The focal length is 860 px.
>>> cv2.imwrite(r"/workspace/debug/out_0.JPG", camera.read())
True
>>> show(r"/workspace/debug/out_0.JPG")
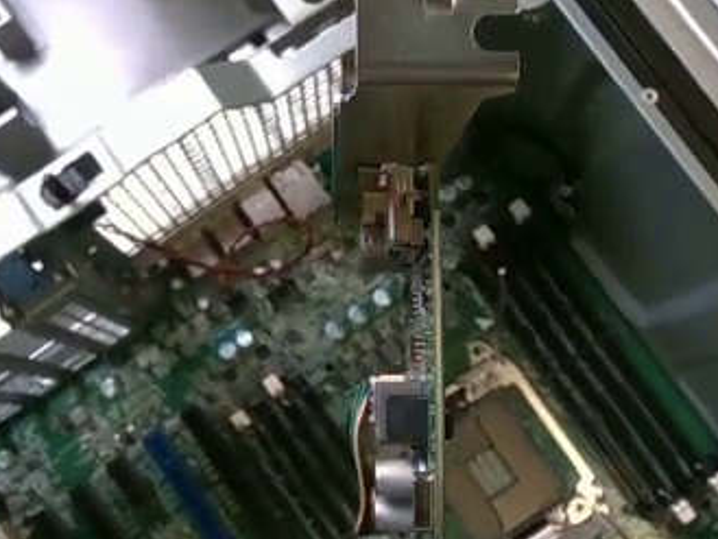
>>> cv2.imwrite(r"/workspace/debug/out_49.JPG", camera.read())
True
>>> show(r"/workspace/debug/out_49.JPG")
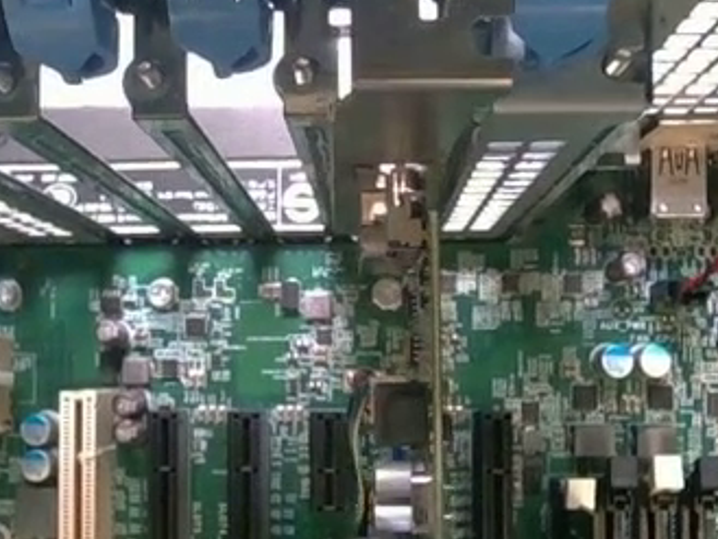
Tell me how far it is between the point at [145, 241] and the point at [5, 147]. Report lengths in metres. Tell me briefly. Approximately 0.084 metres.
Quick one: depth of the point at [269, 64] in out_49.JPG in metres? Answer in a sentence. It's about 0.114 metres away.
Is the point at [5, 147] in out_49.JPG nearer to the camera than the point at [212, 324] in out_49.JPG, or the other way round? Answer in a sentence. The point at [5, 147] in out_49.JPG is closer to the camera.
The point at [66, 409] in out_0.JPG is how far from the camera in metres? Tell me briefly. Around 0.389 metres.
